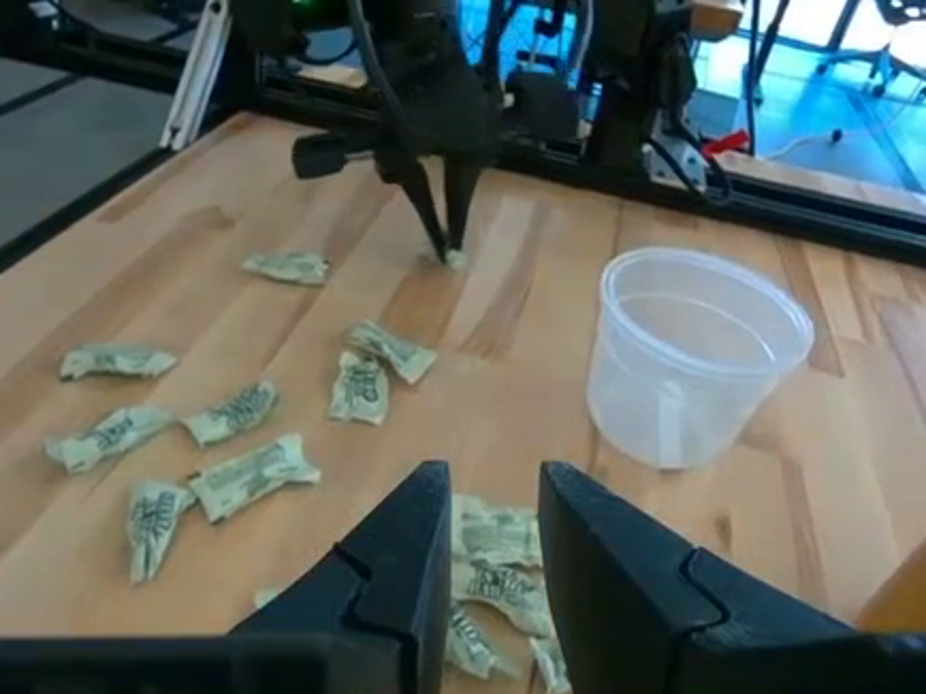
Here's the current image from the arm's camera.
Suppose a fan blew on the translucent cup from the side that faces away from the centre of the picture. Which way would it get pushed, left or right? Left
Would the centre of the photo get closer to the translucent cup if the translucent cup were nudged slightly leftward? Yes
